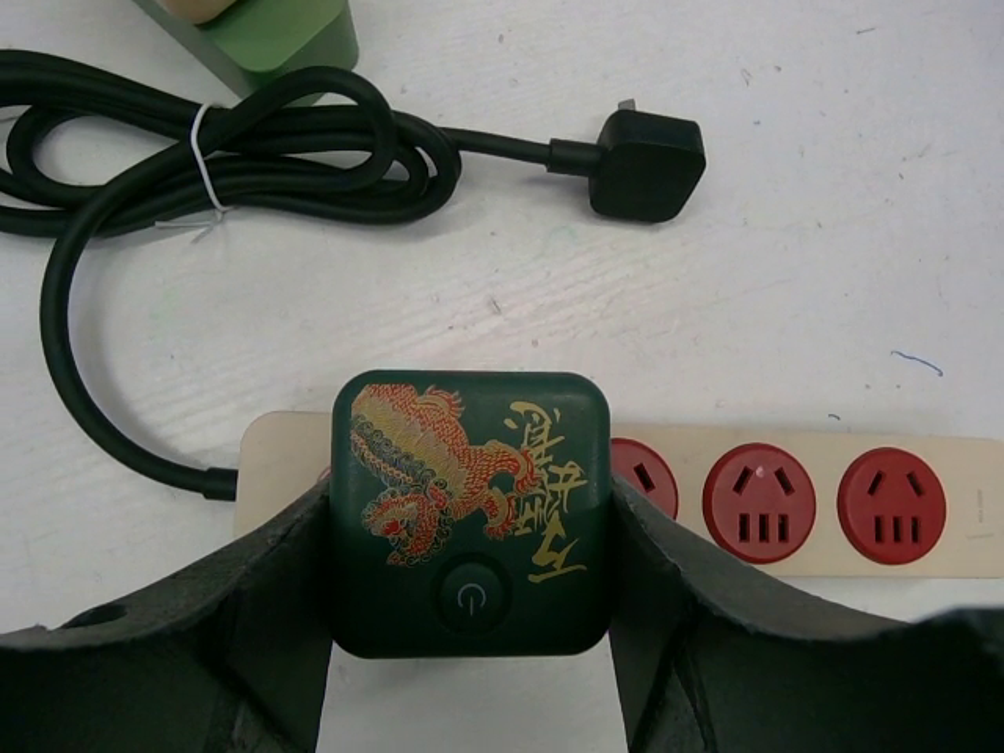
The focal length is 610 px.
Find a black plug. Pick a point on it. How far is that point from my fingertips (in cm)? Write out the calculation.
Where the fingertips would meet: pixel (478, 482), depth ≈ 14.8 cm
Black plug: pixel (643, 165), depth ≈ 20.8 cm
Forward = object depth - fingertip depth = 20.8 - 14.8 = 6.0 cm
Right of the fingertips ≈ 5.3 cm
Down from the fingertips ≈ -9.8 cm
Straight-line distance = √(forward² + right² + down²) = √(6.0² + 5.3² + (-9.8)²) = 12.7 cm
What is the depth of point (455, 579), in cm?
11.5
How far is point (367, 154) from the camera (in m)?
0.219
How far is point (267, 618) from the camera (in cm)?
9.1
